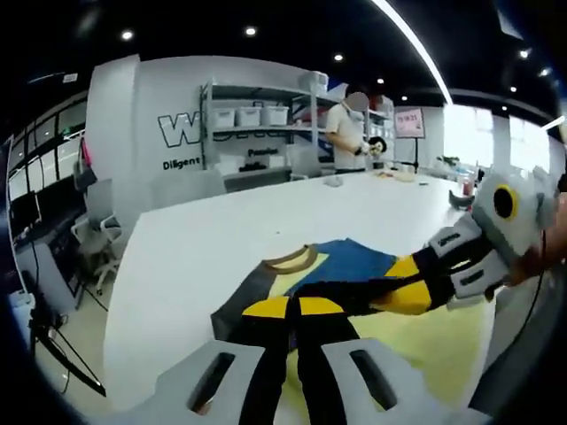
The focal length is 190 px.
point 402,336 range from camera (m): 0.19
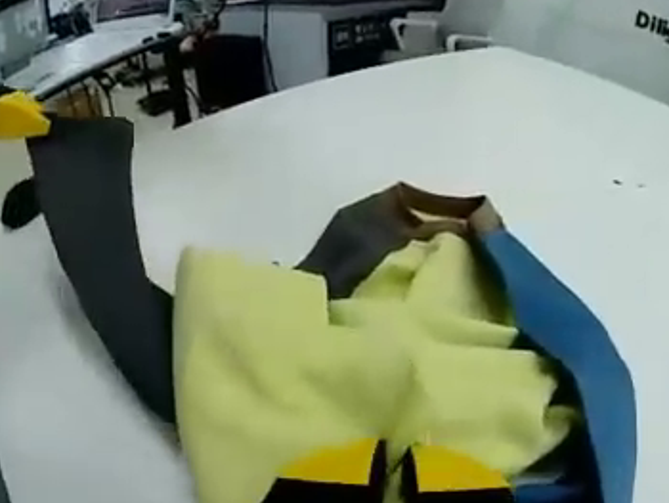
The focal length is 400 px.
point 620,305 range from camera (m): 0.23
